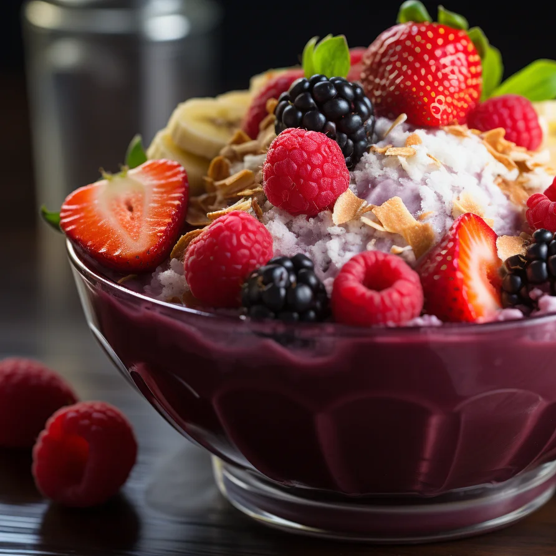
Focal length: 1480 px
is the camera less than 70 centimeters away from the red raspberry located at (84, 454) Yep
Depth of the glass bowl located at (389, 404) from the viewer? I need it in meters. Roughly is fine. 0.29
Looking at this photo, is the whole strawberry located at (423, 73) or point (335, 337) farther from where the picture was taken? whole strawberry located at (423, 73)
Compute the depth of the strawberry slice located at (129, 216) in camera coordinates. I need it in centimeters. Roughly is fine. 33
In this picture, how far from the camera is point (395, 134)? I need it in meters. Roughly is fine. 0.34
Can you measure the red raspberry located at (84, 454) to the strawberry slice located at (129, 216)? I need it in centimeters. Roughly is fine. 6
